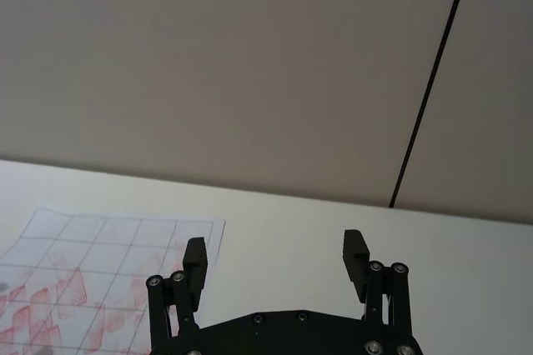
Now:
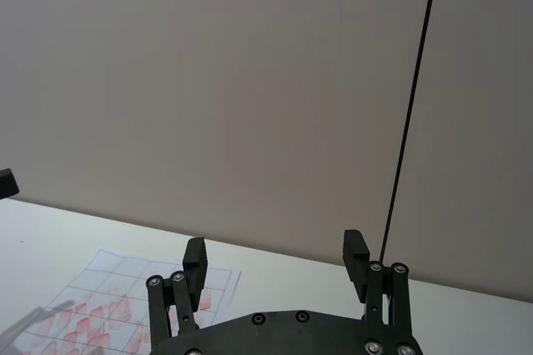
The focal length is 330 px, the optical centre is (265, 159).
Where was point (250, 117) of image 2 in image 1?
[221, 11]
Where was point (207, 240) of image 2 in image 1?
[179, 184]
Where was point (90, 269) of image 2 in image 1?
[27, 237]
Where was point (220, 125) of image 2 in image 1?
[177, 26]
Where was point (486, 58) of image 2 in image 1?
out of view
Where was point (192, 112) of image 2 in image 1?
[132, 8]
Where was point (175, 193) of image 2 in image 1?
[129, 128]
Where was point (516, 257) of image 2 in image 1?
out of view
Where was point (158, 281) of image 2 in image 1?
on the gripper
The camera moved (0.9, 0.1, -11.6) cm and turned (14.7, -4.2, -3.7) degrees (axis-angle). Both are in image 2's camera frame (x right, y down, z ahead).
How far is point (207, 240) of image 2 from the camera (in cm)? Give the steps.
Same point in image 1: (179, 184)
Lens distortion: small
Without the rotation = (179, 184) rotated by (-14.7, 4.2, 3.7) degrees = (196, 266)
Shift in y = 266 - 240 = 26 px
Pixels from centre = 266 - 159 = 107 px
Depth = (focal length · move down - pixels from centre · move ahead) / shift = (330 · 0.1 - 107 · (-11.6)) / 26 = (33 - (-1241.2)) / 26 = 1274.2 / 26 = 49.0 cm
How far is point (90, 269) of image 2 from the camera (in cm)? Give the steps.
Same point in image 1: (27, 237)
Lens distortion: small
Without the rotation = (27, 237) rotated by (-14.7, 4.2, 3.7) degrees = (35, 311)
Shift in x = 35 - 90 = -55 px
Pixels from centre = 35 - 265 = -230 px
Depth = (focal length · move right - pixels from centre · move ahead) / shift = (330 · 0.9 - (-230) · (-11.6)) / (-55) = (297 - 2668) / (-55) = -2371 / (-55) = 43.1 cm
